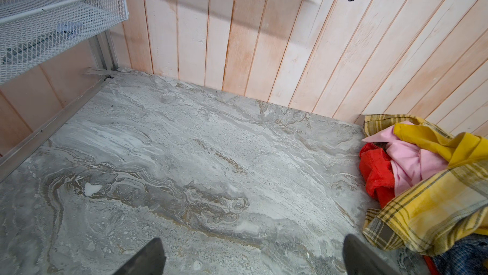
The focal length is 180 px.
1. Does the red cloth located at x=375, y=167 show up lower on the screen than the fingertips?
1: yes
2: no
2
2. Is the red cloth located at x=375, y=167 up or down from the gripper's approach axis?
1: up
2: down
2
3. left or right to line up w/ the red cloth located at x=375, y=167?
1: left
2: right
2
